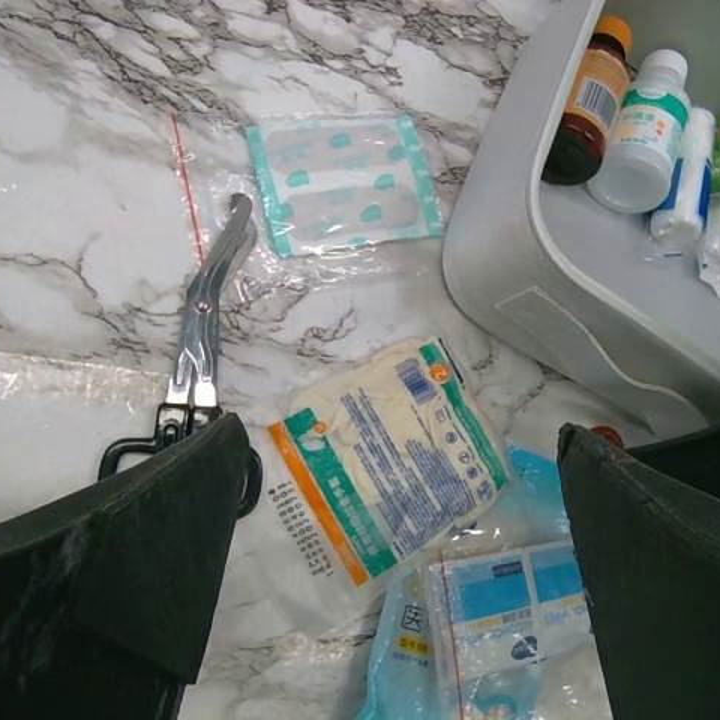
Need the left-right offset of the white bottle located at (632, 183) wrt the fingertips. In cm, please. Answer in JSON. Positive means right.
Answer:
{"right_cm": 12.6}
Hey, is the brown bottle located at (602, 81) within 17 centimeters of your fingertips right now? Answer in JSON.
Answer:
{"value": false}
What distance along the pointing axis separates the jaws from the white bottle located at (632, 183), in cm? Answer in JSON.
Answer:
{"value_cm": 21.1}
